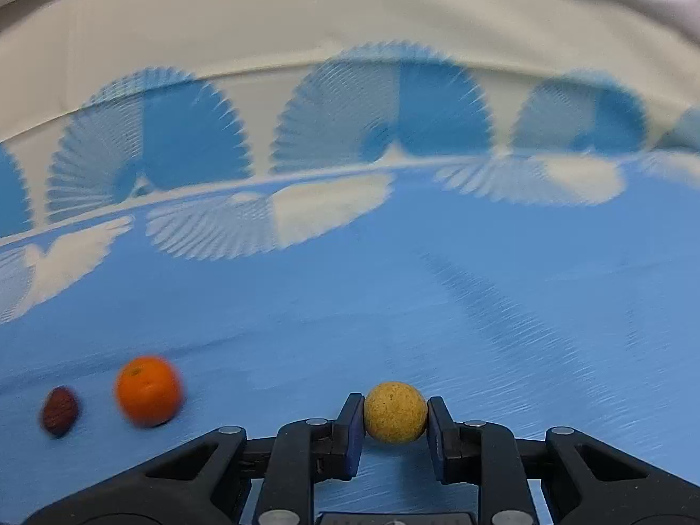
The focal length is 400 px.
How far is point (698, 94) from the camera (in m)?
0.498
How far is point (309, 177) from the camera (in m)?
0.422
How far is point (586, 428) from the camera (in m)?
0.158
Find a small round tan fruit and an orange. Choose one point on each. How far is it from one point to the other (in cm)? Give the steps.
Small round tan fruit: pixel (395, 407), depth ≈ 12.9 cm
Orange: pixel (148, 391), depth ≈ 16.2 cm
Offset across the image ≈ 12.1 cm
Depth offset = 16.2 - 12.9 = 3.3 cm
Straight-line distance = sqrt(offset across the image^2 + depth offset^2) = sqrt(12.1^2 + 3.3^2) = 12.5 cm
